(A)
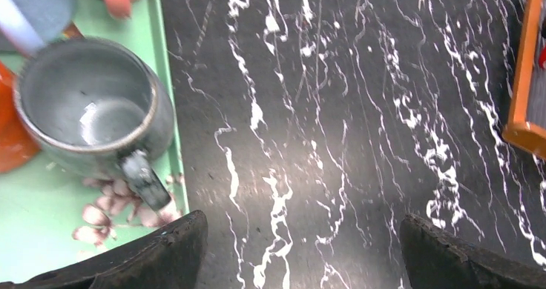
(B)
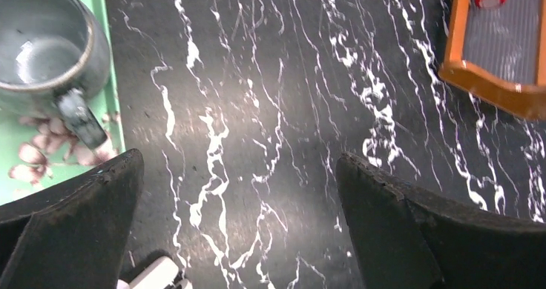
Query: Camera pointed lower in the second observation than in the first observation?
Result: yes
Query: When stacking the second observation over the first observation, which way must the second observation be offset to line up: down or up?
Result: down
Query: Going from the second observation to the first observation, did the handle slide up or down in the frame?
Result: down
